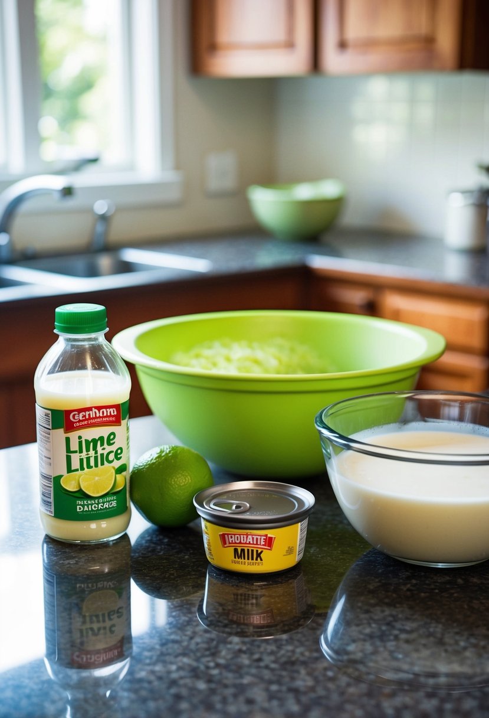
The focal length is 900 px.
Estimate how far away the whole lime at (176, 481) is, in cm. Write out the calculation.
Endpoints: (129, 484), (213, 484)
Actual span ≈ 8.3 cm
Span in pixels = 213 − 129 = 84 px
Distance from the camera = focal length × actual span ÷ span in pixels = 900 × 8.3 ÷ 84 = 88.9 cm
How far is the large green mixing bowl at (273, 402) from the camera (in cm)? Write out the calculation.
Endpoints: (112, 343), (444, 343)
Actual span ≈ 37.5 cm
Span in pixels = 444 − 112 = 332 px
Distance from the camera = focal length × actual span ÷ span in pixels = 900 × 37.5 ÷ 332 = 101.7 cm
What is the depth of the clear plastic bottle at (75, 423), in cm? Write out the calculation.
Endpoints: (81, 303), (81, 543)
Actual span ≈ 22.3 cm
Span in pixels = 543 − 303 = 240 px
Distance from the camera = focal length × actual span ÷ span in pixels = 900 × 22.3 ÷ 240 = 83.6 cm
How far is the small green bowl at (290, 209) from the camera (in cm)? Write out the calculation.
Endpoints: (248, 203), (345, 195)
Actual span ≈ 33.1 cm
Span in pixels = √((345 − 248)² + (203 − 195)²) = 97 px
Distance from the camera = focal length × actual span ÷ span in pixels = 900 × 33.1 ÷ 97 = 307.1 cm
